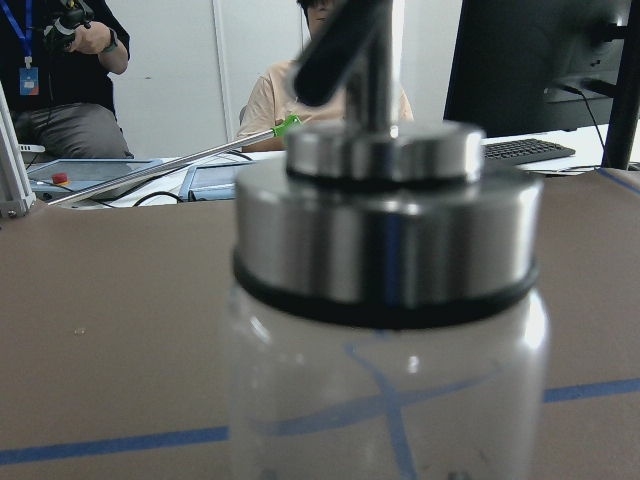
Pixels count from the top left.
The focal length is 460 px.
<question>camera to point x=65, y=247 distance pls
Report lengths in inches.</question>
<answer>It's roughly 19.7in from the lens.</answer>
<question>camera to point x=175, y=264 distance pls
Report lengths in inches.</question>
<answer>It's roughly 18.0in from the lens.</answer>
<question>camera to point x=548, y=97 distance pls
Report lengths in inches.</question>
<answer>It's roughly 30.1in from the lens.</answer>
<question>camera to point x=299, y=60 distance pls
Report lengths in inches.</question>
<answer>It's roughly 9.4in from the lens.</answer>
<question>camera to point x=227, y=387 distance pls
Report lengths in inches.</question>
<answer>It's roughly 11.5in from the lens.</answer>
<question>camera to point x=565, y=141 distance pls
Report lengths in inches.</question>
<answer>It's roughly 48.8in from the lens.</answer>
